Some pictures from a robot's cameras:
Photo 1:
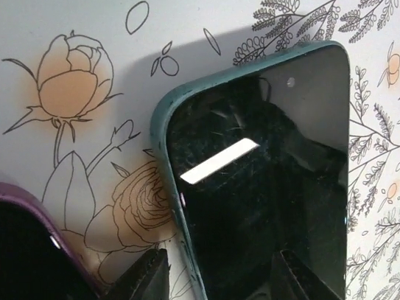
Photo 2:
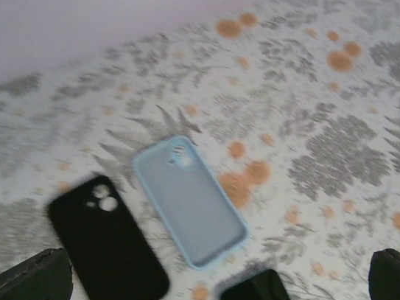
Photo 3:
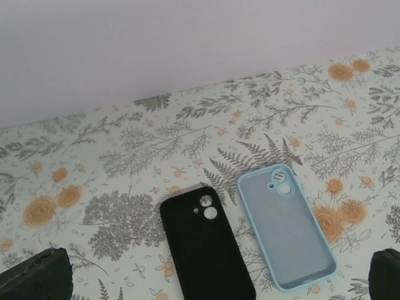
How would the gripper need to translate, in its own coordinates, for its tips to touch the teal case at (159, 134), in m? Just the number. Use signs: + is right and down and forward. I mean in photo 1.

(-0.015, -0.043, -0.001)

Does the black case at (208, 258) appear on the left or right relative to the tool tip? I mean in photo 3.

left

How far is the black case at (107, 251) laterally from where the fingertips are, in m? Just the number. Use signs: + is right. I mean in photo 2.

-0.117

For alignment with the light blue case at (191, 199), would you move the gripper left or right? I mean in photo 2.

left

